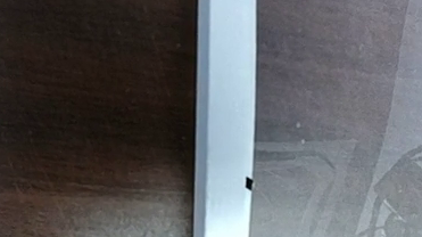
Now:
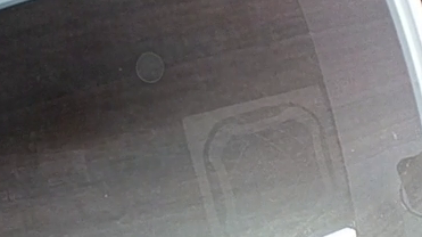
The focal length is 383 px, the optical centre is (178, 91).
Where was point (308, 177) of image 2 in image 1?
out of view
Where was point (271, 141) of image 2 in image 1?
out of view
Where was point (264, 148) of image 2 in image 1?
out of view
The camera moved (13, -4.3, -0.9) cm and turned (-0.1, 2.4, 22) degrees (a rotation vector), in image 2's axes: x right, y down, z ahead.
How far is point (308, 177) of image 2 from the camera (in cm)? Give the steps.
Match in image 1: out of view, so can't triangulate
Estimated depth ~ 20.9 cm
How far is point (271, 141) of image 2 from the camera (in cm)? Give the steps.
Match in image 1: out of view, so can't triangulate
Estimated depth ~ 20.4 cm
